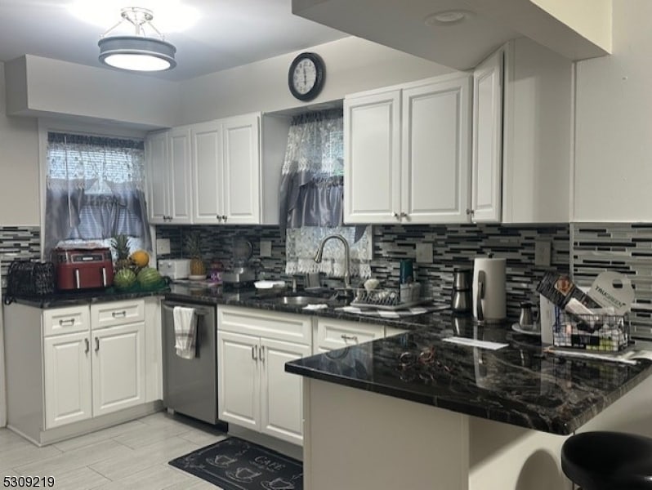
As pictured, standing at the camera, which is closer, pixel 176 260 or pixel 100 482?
pixel 100 482

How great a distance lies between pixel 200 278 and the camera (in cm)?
455

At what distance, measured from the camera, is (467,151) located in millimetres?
2785

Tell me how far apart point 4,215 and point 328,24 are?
3062mm

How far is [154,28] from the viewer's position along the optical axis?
3148mm

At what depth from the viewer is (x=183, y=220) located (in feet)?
14.5

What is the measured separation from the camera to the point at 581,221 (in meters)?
2.24

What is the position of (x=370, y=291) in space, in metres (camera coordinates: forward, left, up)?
(3.26, -0.26, -0.27)

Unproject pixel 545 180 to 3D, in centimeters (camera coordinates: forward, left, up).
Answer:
(233, -91, 27)

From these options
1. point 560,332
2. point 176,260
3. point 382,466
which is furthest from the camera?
point 176,260

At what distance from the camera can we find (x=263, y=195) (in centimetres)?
387

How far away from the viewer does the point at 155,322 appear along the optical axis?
161 inches

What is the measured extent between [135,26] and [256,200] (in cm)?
132

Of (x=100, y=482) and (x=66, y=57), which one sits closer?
(x=100, y=482)

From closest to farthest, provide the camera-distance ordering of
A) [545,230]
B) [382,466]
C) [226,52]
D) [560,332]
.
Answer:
[382,466], [560,332], [545,230], [226,52]

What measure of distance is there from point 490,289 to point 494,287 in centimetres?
2

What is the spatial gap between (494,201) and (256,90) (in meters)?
2.14

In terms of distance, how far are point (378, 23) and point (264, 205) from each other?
2.05 m

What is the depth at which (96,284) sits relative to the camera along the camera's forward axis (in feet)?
13.2

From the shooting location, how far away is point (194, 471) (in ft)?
10.3

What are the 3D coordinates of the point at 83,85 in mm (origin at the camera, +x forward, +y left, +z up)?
(3994, 1719, 1134)

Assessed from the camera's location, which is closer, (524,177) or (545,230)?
(524,177)

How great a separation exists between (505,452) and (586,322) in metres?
0.62
